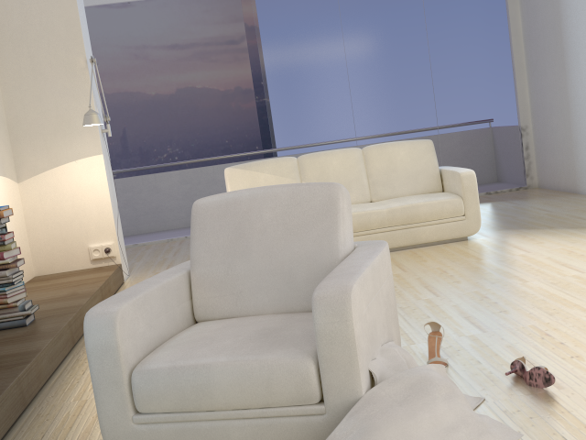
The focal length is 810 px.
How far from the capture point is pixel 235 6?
16177mm

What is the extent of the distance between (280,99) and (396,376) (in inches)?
284

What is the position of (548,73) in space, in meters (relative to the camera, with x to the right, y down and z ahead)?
(2.85, -1.64, 8.96)

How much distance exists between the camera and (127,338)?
8.89 ft

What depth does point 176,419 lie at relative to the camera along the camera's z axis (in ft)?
8.68

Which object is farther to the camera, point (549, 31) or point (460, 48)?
point (460, 48)

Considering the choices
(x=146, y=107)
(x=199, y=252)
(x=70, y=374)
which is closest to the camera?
(x=199, y=252)

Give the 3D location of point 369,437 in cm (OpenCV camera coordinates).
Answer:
(22, 62, 230)

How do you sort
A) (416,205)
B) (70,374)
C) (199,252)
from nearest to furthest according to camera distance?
(199,252) < (70,374) < (416,205)

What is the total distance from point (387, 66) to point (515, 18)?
163 cm

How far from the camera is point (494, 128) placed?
969 cm

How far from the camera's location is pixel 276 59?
371 inches

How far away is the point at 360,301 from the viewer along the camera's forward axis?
100.0 inches

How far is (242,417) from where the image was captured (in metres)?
2.58

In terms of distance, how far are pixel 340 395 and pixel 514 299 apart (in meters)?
2.17

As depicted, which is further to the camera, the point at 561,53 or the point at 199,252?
the point at 561,53

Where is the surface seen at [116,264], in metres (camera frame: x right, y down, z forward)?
(-1.48, 0.37, 6.92)

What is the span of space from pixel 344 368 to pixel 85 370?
2.14m

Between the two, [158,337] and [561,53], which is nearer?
[158,337]

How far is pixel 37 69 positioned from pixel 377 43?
4.21 metres

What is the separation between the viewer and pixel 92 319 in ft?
8.85

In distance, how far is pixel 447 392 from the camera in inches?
100

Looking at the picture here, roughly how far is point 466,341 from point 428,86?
6316mm
